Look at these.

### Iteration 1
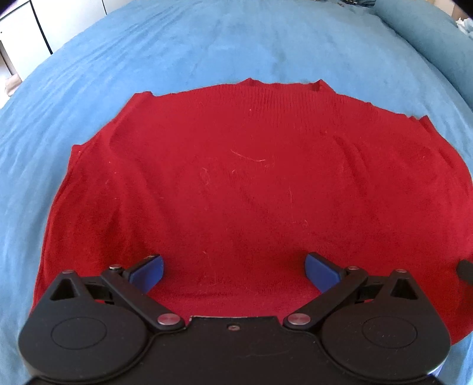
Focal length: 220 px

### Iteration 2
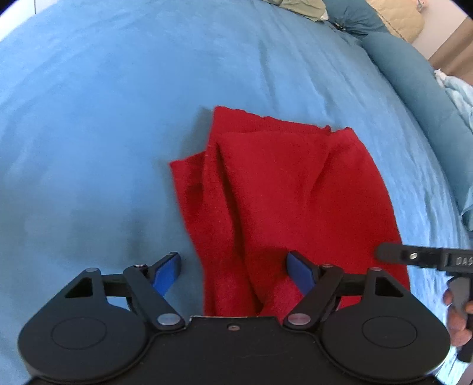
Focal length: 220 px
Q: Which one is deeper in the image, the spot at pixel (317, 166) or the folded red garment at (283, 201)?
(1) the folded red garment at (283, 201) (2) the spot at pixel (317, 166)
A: 2
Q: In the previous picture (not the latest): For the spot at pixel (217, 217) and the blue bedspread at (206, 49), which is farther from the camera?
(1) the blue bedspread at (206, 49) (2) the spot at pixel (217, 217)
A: 1
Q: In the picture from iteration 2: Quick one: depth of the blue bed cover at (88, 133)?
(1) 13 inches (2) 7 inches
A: 2
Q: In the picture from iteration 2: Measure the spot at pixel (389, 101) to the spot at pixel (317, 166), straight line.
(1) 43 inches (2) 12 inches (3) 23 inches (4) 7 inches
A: 3
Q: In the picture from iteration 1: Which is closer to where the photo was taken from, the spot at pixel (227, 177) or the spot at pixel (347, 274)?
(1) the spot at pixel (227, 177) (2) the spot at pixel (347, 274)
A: 2
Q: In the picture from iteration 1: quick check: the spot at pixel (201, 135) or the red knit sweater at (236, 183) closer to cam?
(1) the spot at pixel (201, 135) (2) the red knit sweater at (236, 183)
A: 2
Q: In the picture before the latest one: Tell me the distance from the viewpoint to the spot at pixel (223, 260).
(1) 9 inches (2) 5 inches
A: 2
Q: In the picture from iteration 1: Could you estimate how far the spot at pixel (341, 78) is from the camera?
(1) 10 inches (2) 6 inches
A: 1
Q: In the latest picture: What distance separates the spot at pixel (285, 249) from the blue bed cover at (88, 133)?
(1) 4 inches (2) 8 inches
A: 2
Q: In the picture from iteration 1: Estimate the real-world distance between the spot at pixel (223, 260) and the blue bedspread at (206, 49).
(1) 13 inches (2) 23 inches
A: 1
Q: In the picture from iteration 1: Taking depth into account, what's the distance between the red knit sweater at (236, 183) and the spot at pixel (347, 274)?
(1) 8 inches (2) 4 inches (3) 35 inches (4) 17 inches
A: 2
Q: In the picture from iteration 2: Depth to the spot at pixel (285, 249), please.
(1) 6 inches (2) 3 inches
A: 1
